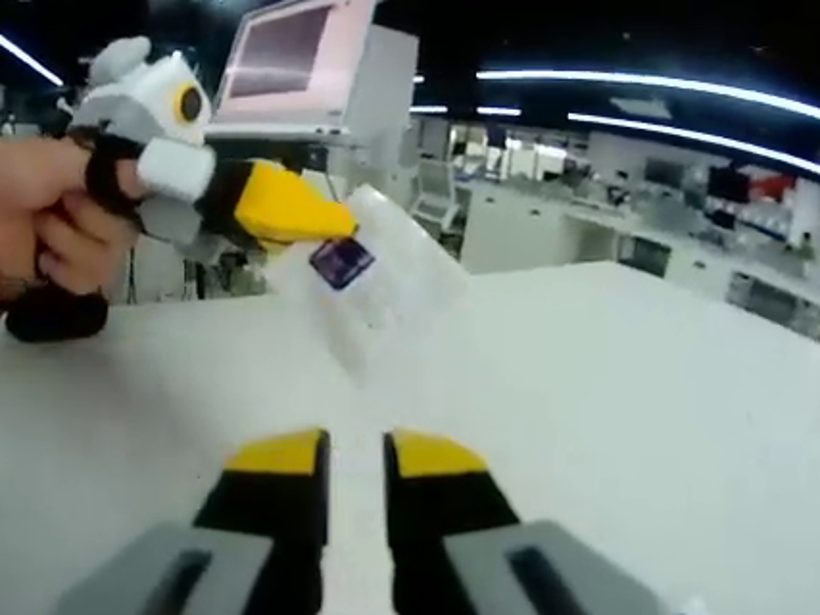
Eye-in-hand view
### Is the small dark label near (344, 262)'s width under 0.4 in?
No

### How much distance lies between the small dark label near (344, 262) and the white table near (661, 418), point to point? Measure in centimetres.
30.8

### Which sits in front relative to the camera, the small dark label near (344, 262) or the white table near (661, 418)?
small dark label

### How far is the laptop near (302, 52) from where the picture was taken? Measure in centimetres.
57.1

